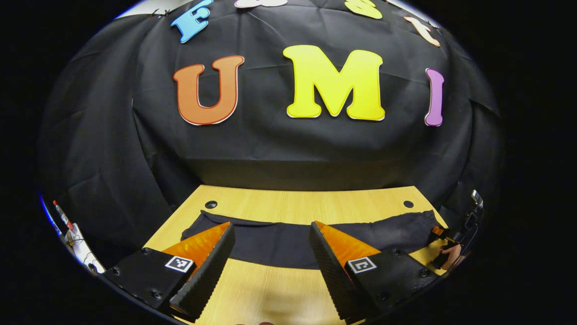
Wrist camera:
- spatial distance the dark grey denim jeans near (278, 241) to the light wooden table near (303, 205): 20.6 centimeters.
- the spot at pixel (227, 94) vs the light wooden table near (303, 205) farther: The light wooden table near (303, 205).
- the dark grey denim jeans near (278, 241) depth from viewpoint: 41.0 centimeters.
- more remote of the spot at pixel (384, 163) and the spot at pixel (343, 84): The spot at pixel (384, 163).
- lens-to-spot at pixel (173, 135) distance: 53.1 centimeters.
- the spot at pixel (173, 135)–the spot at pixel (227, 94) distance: 31.4 centimeters.
